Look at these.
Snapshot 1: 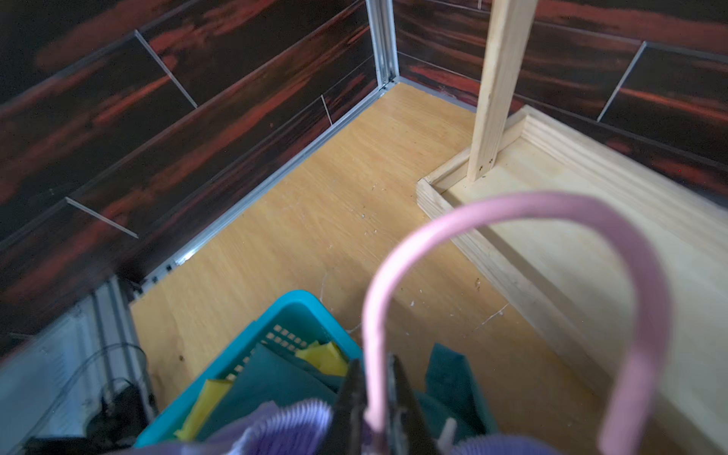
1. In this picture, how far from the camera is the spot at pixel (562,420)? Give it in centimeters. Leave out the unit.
27.0
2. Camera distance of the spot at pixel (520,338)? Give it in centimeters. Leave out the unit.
31.3
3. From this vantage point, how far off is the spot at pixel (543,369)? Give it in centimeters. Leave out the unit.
29.4
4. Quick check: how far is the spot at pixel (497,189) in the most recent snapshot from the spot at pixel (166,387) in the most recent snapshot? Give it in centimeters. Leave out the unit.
57.6
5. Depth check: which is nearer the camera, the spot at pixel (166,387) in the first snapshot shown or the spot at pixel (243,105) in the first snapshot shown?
spot at pixel (166,387) in the first snapshot shown
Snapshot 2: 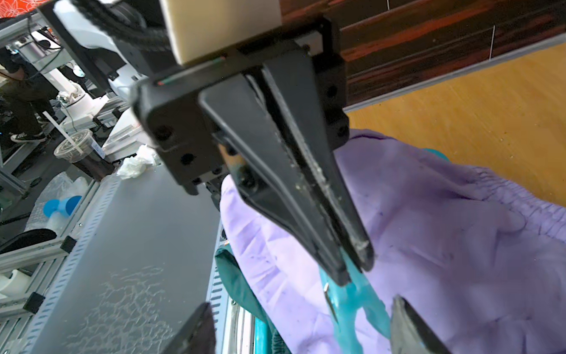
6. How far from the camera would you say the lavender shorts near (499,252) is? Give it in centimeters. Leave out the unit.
21.4
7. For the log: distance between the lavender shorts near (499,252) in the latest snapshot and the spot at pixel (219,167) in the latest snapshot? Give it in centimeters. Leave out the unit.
21.5
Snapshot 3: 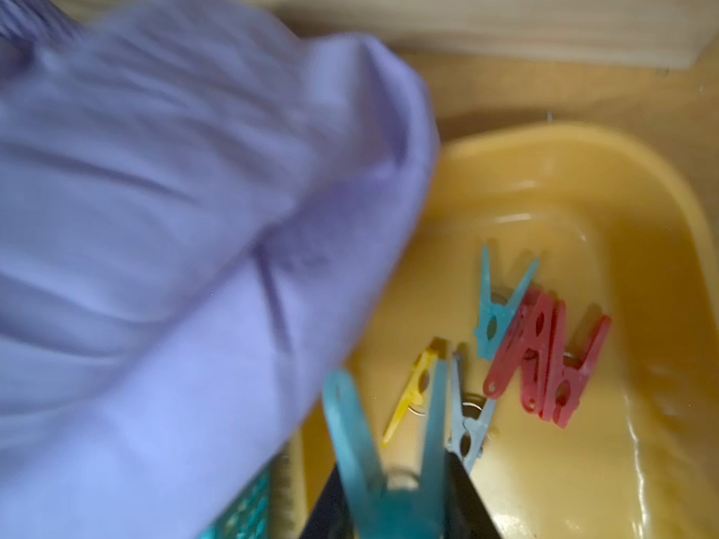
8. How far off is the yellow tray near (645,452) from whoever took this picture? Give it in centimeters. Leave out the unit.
15.4
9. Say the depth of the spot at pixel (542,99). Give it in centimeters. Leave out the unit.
19.9
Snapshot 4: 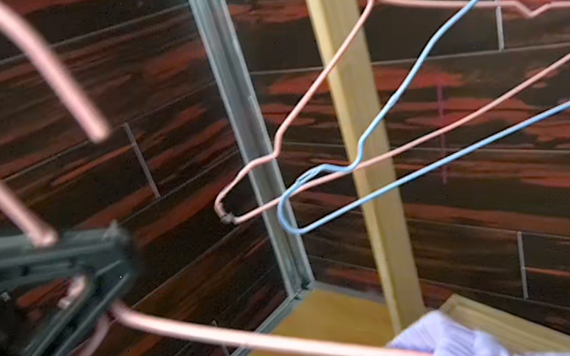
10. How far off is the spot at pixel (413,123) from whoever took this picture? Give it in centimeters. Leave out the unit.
67.1
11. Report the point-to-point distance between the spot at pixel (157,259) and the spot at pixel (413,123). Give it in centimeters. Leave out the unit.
43.5
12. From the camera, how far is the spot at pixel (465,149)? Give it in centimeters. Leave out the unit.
62.3
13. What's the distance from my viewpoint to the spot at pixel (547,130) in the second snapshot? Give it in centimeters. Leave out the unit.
44.2
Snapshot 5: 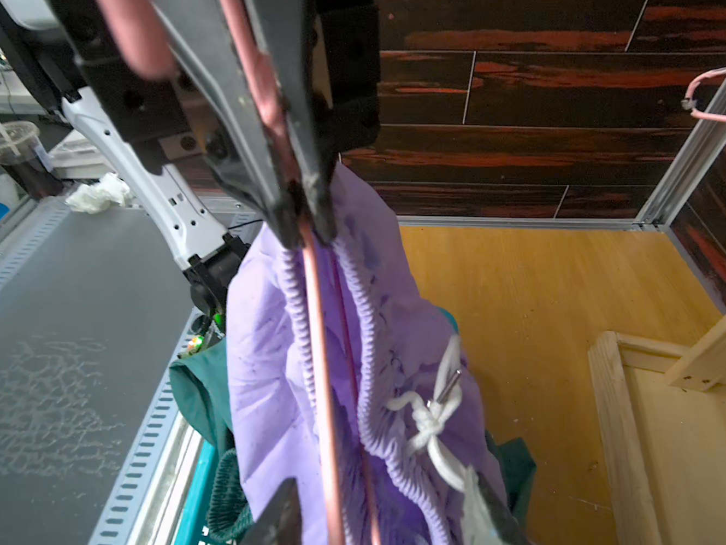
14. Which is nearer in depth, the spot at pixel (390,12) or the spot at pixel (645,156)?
spot at pixel (390,12)
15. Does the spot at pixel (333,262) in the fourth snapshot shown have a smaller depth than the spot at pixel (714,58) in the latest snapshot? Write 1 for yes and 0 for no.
0
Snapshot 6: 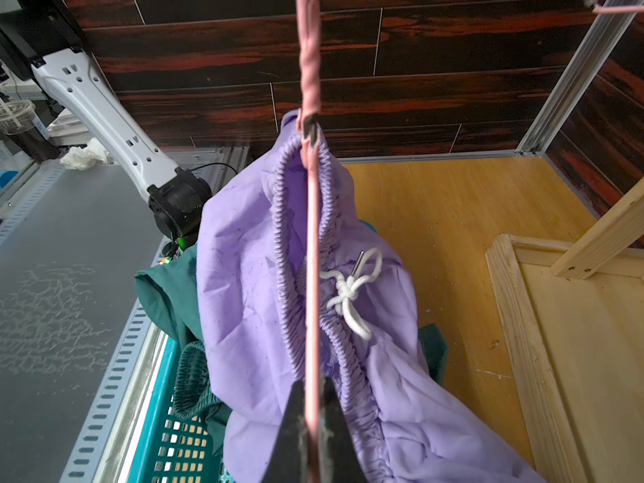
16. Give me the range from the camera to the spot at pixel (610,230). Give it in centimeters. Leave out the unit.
38.2
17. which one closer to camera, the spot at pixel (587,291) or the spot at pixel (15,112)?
spot at pixel (587,291)
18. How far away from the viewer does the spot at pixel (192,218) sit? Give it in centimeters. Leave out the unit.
39.8
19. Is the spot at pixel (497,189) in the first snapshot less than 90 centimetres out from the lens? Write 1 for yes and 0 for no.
1
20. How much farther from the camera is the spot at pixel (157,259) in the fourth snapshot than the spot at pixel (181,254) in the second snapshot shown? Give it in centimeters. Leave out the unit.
23.7
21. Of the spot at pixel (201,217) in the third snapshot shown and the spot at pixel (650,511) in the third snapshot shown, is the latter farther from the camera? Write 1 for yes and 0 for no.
1
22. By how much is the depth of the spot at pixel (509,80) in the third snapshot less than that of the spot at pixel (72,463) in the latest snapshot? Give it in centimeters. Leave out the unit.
10.7
